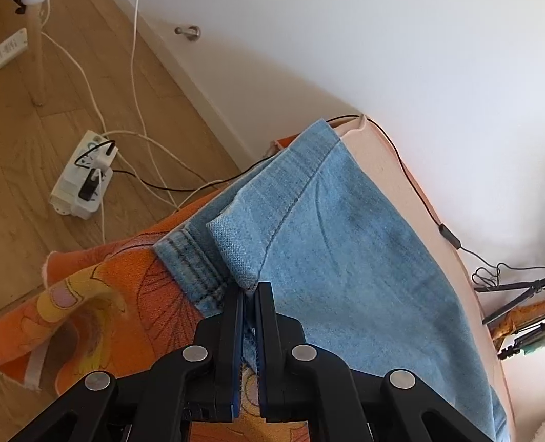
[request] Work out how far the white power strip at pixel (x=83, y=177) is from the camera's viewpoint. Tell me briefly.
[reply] The white power strip at pixel (x=83, y=177) is at a depth of 359 millimeters.
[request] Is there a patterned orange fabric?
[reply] Yes, there is.
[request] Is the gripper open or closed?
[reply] The gripper is closed.
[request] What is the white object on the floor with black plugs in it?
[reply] A power strip
